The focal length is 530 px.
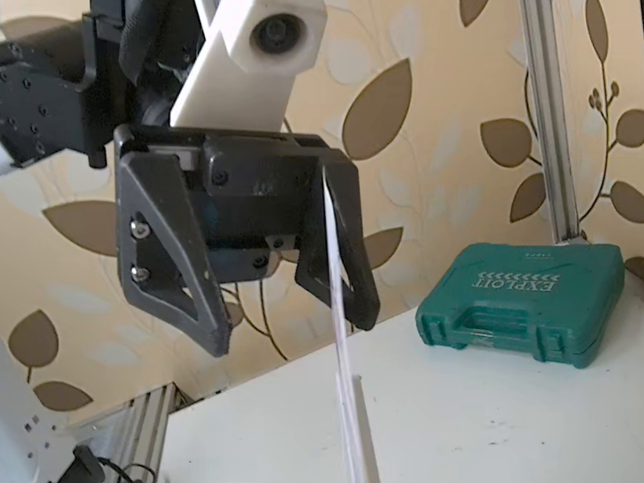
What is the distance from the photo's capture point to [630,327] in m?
0.610

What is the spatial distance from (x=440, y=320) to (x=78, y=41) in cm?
51.8

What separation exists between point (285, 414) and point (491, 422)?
296 mm

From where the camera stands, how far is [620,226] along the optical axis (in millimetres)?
700

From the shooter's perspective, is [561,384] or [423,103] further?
[423,103]

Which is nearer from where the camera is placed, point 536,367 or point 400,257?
point 536,367

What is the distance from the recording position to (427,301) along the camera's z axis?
0.751 meters

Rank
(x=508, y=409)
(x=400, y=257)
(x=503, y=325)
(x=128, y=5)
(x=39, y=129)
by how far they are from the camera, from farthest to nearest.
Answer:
(x=400, y=257), (x=503, y=325), (x=508, y=409), (x=39, y=129), (x=128, y=5)

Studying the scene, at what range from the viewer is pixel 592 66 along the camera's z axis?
0.687 metres

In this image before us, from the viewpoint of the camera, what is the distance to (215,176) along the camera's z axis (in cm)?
26.9

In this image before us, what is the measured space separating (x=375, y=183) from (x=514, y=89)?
0.258 metres

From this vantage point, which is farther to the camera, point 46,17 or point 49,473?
point 46,17

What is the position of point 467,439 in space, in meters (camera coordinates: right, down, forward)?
(0.168, 0.211, 0.569)

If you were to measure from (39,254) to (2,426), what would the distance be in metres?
0.362

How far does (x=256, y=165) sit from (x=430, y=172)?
2.116 feet

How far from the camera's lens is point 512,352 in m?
0.658

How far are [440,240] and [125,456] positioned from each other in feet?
1.996

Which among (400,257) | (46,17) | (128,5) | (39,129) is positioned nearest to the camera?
(128,5)

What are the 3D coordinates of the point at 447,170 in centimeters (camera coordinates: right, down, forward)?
(21.2, -10.6, 88.1)

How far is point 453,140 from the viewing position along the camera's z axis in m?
0.865

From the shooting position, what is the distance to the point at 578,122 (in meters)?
0.756

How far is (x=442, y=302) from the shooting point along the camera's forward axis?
0.731 m

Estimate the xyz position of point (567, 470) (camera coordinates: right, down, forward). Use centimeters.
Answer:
(24.6, 21.2, 48.5)
